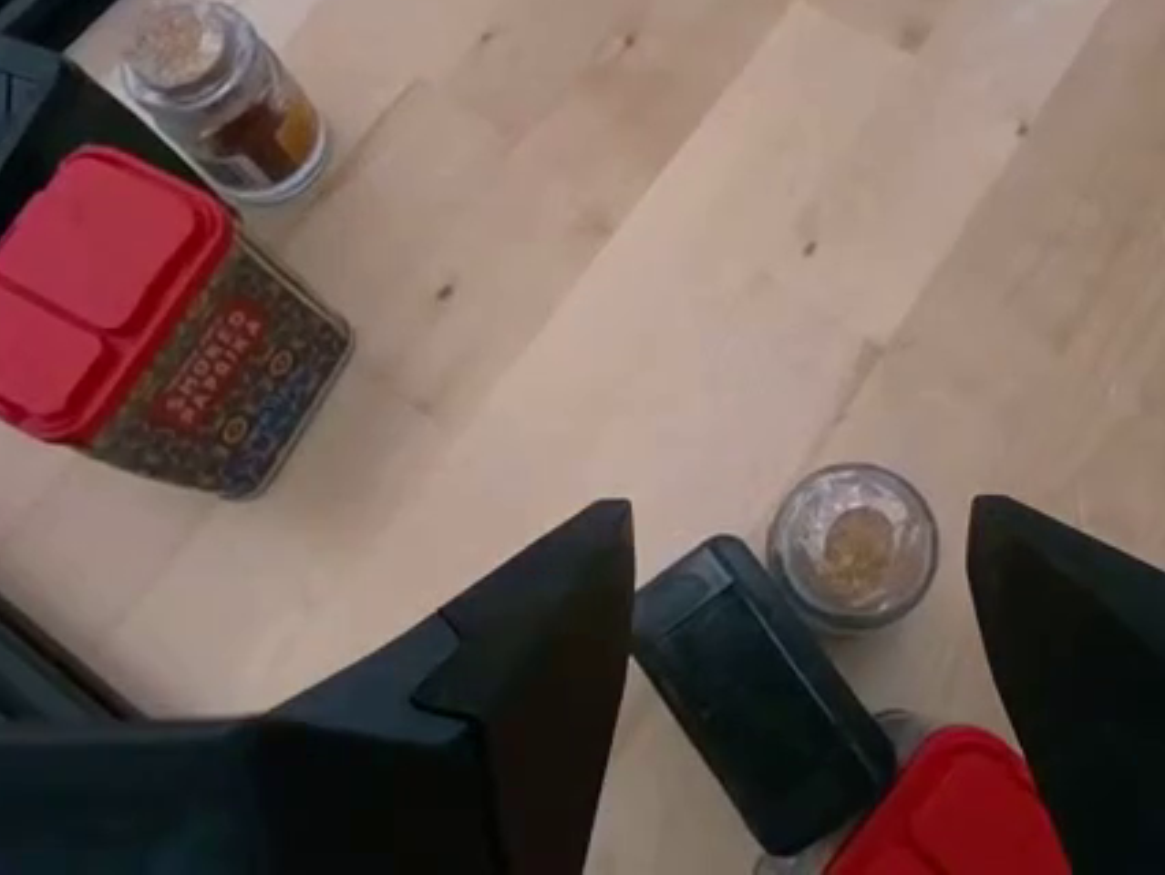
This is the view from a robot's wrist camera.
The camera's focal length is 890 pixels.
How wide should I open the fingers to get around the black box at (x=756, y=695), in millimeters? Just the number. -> 30
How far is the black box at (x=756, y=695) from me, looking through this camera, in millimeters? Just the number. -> 168
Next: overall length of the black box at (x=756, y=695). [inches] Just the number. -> 2.3
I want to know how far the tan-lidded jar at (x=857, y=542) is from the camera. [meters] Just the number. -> 0.203
